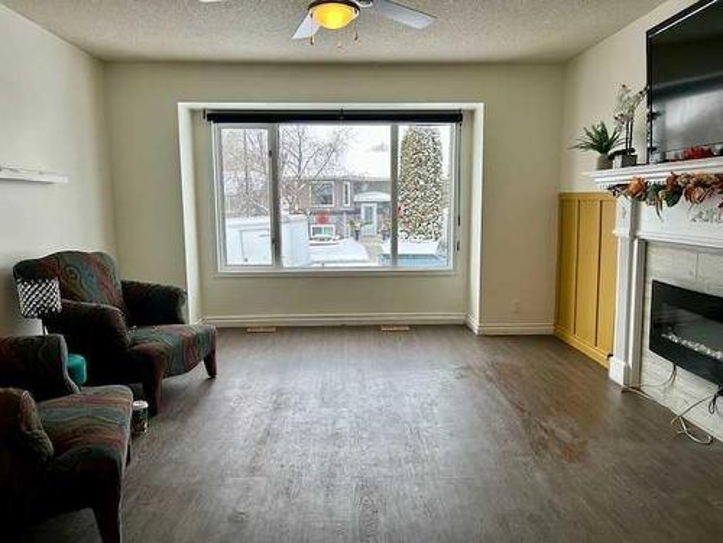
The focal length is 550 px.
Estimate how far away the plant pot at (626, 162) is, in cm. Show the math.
Edge pixels: (612, 162), (637, 160)
Real span ≈ 15.7 cm
Apparent span = √((637 − 612)² + (162 − 160)²) = 25 px
Depth = focal length × real span ÷ apparent span = 550 × 15.7 ÷ 25 = 345.4 cm
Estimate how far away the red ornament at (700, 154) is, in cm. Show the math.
Edge pixels: (683, 155), (713, 151)
Real span ≈ 15.7 cm
Apparent span = √((713 − 683)² + (155 − 151)²) = 30 px
Depth = focal length × real span ÷ apparent span = 550 × 15.7 ÷ 30 = 287.8 cm
